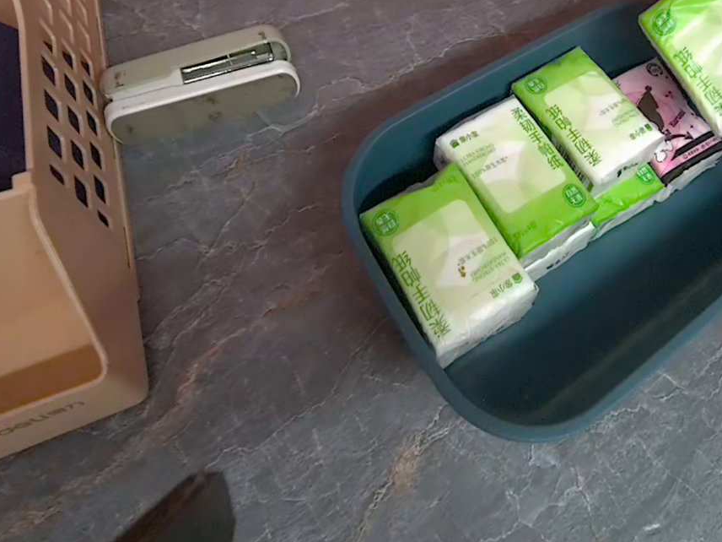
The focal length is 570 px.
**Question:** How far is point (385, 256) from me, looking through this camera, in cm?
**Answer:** Around 26.8 cm.

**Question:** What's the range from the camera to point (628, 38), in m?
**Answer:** It's roughly 0.318 m from the lens.

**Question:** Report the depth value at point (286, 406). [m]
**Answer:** Depth: 0.310 m.

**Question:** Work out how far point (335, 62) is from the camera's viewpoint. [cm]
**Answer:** Roughly 38.3 cm from the viewpoint.

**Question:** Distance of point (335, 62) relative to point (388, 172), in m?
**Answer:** About 0.123 m apart.

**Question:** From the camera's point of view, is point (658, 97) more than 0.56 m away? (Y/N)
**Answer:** N

